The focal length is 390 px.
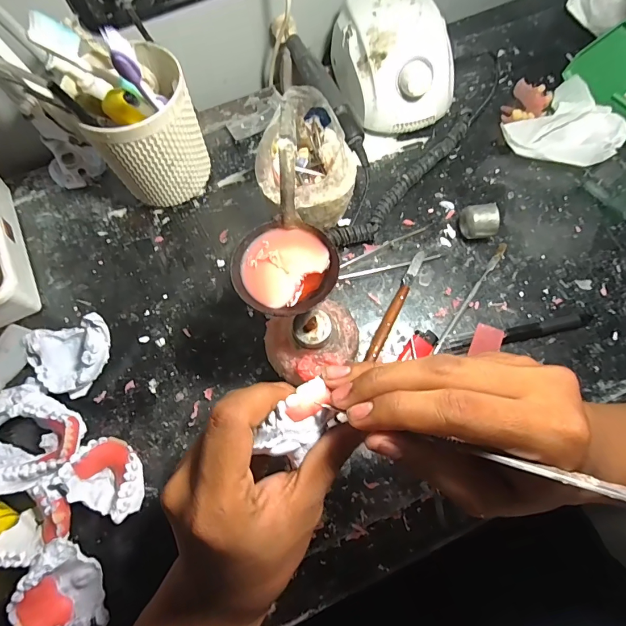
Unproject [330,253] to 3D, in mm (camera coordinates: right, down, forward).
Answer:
(12, -41, 268)

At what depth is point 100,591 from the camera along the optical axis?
27.7 cm

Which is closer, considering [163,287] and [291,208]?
[291,208]

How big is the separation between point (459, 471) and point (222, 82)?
1.536ft

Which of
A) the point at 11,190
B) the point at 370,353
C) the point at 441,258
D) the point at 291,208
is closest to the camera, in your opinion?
the point at 291,208

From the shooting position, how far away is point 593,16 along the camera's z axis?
0.393 meters

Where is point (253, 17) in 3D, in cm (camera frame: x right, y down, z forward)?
(-6.3, -31.0, 40.9)

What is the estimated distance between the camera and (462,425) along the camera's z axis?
0.532ft

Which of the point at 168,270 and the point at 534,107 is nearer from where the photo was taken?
the point at 168,270

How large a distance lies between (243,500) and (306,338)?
0.128 m

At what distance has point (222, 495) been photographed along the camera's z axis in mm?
170

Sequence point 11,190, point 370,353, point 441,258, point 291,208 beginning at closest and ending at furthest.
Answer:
point 291,208, point 370,353, point 441,258, point 11,190

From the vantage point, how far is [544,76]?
1.470 feet

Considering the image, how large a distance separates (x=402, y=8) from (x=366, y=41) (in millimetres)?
48

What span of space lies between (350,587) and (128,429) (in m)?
0.215

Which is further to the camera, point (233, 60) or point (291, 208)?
point (233, 60)

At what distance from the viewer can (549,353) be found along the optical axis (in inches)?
13.48

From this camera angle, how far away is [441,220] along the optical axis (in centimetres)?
39.0

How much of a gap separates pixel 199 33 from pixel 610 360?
0.497 m

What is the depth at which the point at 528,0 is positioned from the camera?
1.643ft

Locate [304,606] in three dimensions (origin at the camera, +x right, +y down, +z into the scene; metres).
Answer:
(-0.006, 0.215, 0.286)

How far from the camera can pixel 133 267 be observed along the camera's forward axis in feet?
1.247

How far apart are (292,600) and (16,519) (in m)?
0.219
